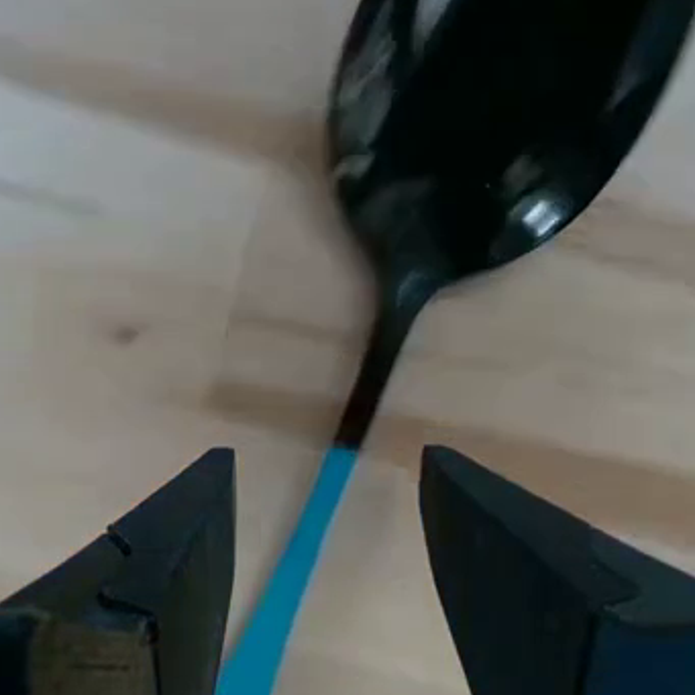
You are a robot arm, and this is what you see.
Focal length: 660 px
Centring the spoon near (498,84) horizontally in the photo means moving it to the left.
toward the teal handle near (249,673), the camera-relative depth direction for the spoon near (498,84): farther
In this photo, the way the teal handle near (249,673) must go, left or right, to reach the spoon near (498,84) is right.
